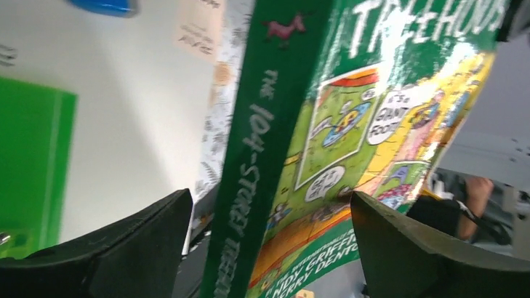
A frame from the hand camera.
To slide the book at pixel <369, 53> toward the centre of the photo, which side of it should you push on, right or left?
Answer: right
Would denying that the green folder at pixel <19, 113> is to the right of the book at pixel <369, 53> be a mistake?
Answer: no
Does the green folder at pixel <19, 113> fall short of being as far from the camera as the book at pixel <369, 53>?
Answer: no
